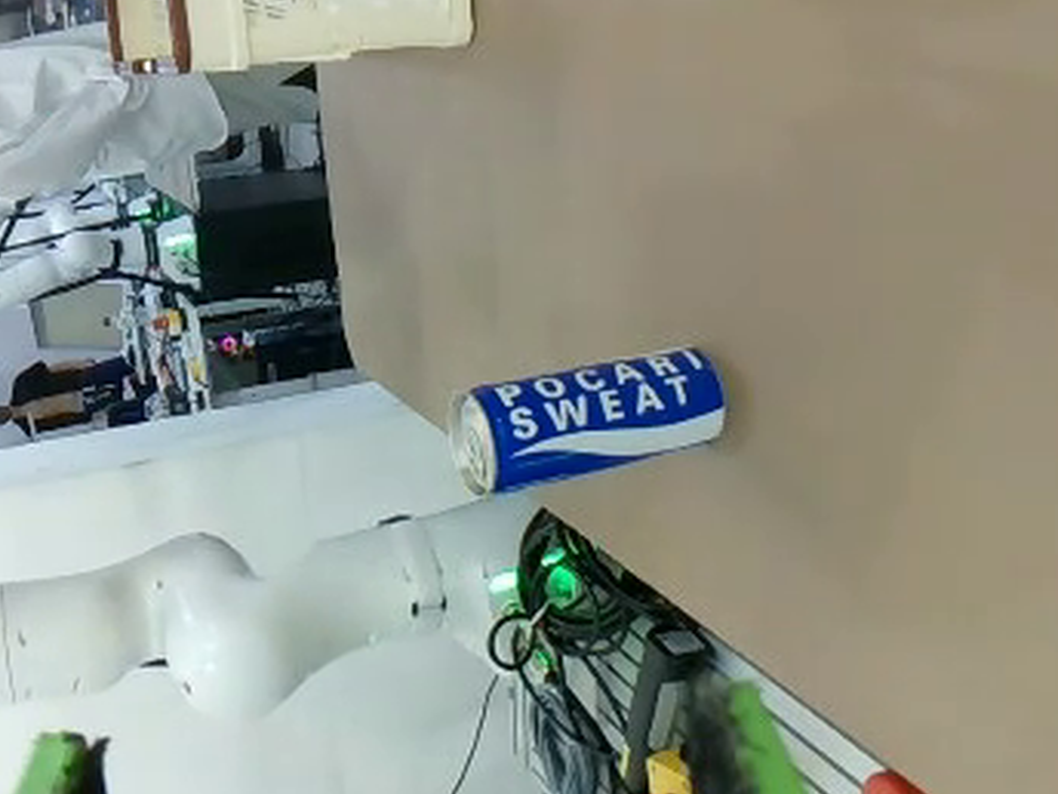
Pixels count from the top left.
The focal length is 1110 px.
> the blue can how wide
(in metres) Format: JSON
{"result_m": 0.050}
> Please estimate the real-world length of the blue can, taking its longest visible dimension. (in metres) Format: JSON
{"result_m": 0.138}
